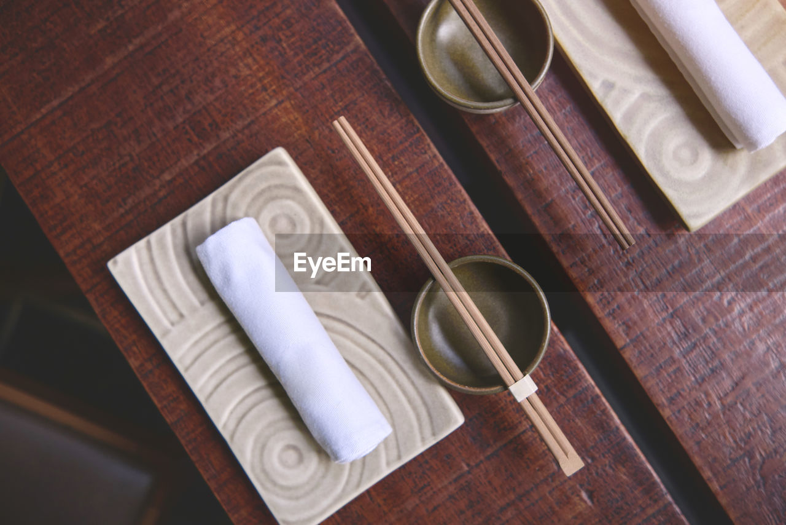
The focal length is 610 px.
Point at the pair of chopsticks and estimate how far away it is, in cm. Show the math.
Position in the image: (462, 302)
Edges: (339, 117), (575, 469)
Size in the image = √((575 - 339)² + (469 - 117)²) = 424 px
Physical size ≈ 22.2 cm
Depth = focal length · physical size / size in the image = 610 · 22.2 / 424 = 31.9 cm
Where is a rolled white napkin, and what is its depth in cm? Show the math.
Position in the image: (293, 340)
Edges: (218, 232), (366, 453)
Size in the image = √((366 - 218)² + (453 - 232)²) = 266 px
Physical size ≈ 14.2 cm
Depth = focal length · physical size / size in the image = 610 · 14.2 / 266 = 32.6 cm
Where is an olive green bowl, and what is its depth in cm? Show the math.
Position in the image: (497, 307)
Edges: (424, 361), (539, 286)
Size in the image = √((539 - 424)² + (361 - 286)²) = 137 px
Physical size ≈ 7.7 cm
Depth = focal length · physical size / size in the image = 610 · 7.7 / 137 = 34.3 cm
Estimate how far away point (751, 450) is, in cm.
34.0
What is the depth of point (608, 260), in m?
0.346
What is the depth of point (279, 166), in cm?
34.0
